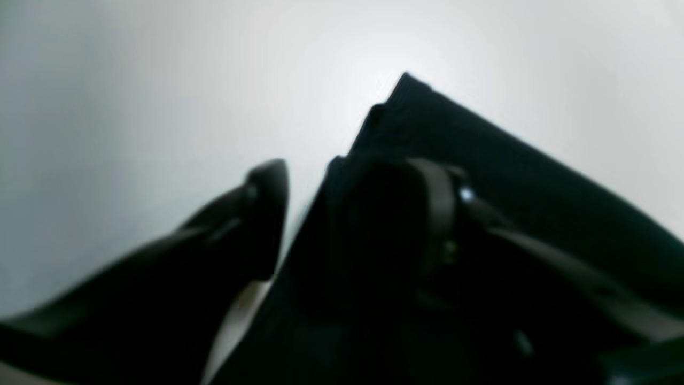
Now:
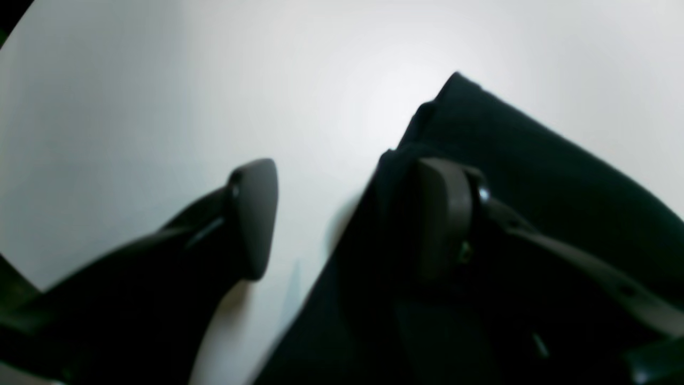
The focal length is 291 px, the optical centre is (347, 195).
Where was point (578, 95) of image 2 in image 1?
[543, 93]
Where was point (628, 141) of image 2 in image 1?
[595, 140]
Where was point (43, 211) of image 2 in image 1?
out of view
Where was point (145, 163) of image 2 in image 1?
[73, 177]
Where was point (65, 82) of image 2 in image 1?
out of view
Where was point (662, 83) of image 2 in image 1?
[629, 78]
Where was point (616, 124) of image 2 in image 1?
[582, 122]
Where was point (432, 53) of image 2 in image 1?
[391, 49]
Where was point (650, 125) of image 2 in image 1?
[617, 122]
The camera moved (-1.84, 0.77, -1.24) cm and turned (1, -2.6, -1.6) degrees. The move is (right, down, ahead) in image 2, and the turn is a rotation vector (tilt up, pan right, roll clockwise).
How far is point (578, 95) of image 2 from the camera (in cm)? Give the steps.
Match in image 1: (543, 93)
Lens distortion: small
Without the rotation = (543, 93) rotated by (-1, 2.6, 1.6) degrees = (564, 101)
Parallax in x = 564 - 578 = -14 px
Pixels from centre = 564 - 347 = 217 px
Depth = (focal length * move right - pixels from centre * move ahead) / parallax = (291 * (-1.84) - 217 * (-1.24)) / (-14) = (-535.44 - (-269.08)) / (-14) = -266.36 / (-14) = 19.0 cm
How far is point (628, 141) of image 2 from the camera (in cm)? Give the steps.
Match in image 1: (595, 140)
Lens distortion: small
Without the rotation = (595, 140) rotated by (-1, 2.6, 1.6) degrees = (619, 150)
Parallax in x = 619 - 628 = -9 px, too small to triangulate
Depth: about 17.8 cm
